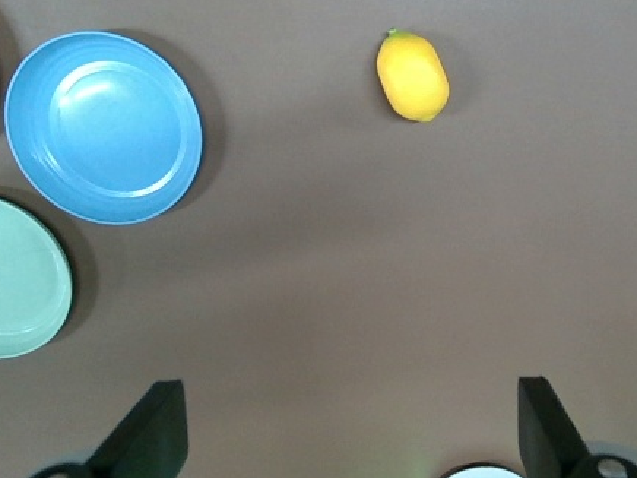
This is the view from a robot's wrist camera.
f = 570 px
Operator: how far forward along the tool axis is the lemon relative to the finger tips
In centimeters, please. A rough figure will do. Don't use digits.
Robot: thirty-five centimetres
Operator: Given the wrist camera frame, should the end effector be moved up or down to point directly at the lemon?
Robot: up
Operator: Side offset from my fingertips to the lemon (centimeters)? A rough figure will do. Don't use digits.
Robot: right three centimetres
